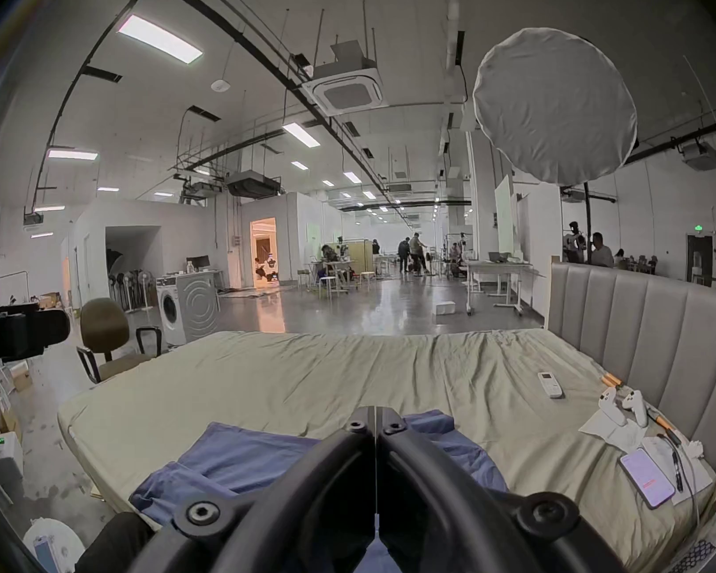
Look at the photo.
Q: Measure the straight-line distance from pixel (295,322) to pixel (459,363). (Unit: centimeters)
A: approx. 320.2 centimeters
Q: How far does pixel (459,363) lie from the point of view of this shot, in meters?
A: approx. 0.835 meters
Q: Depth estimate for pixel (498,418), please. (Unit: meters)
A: approx. 0.493 meters
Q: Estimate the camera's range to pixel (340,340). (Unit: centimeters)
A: approx. 119.4 centimeters
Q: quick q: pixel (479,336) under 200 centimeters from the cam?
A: yes
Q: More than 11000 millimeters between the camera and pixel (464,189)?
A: no
